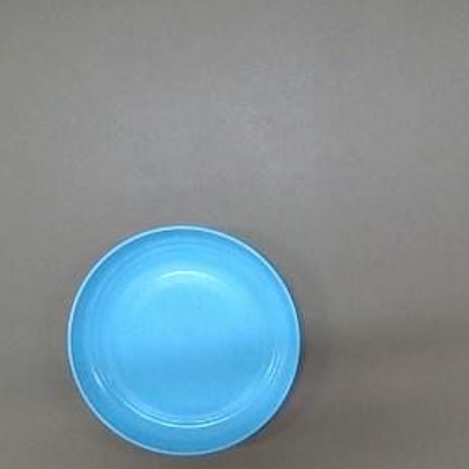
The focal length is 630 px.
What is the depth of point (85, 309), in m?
0.537
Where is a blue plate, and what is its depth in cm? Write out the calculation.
Pixel: (182, 320)
Endpoints: (68, 340), (299, 340)
Size in the image = 299 − 68 = 231 px
Real size ≈ 19.6 cm
Depth = focal length × real size / size in the image = 630 × 19.6 / 231 = 53.5 cm
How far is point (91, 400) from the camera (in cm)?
53.7
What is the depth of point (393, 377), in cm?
56.1
